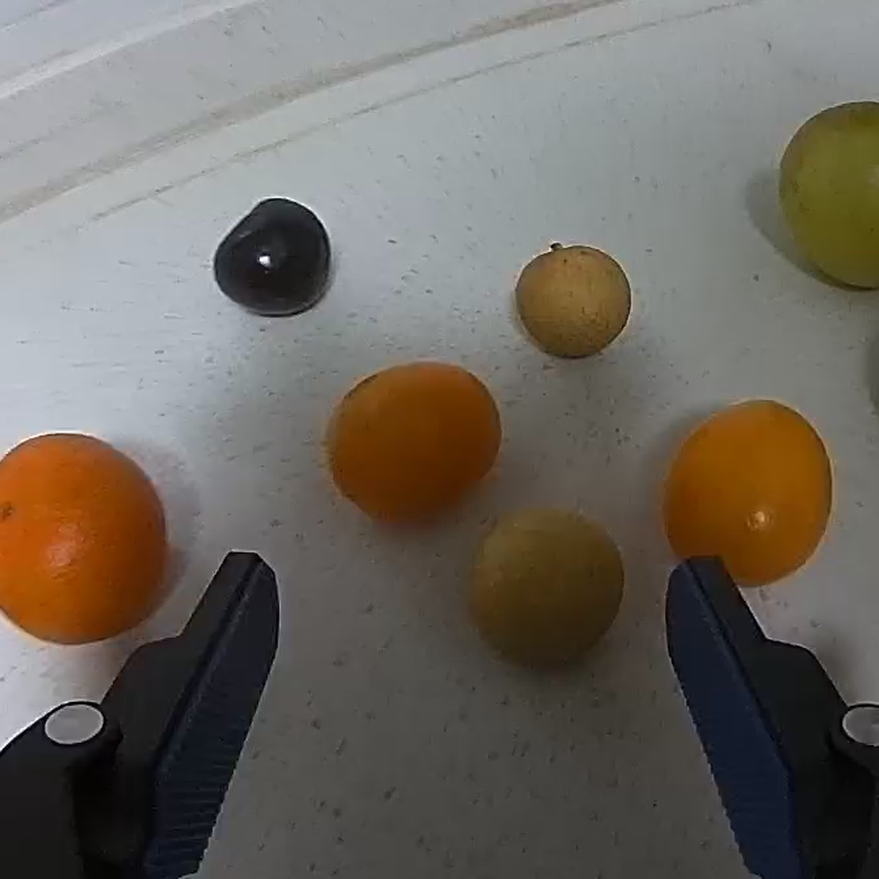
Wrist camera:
> After swapping the small brown round fruit at pixel (571, 293) with the green round fruit at pixel (862, 173), is the small brown round fruit at pixel (571, 293) on the right or left side of the green round fruit at pixel (862, 173), as seen by the camera?
Right
> Approaching the small brown round fruit at pixel (571, 293) to sweep it apart from the green round fruit at pixel (862, 173): come at it from the left or right, in camera terms?
Right
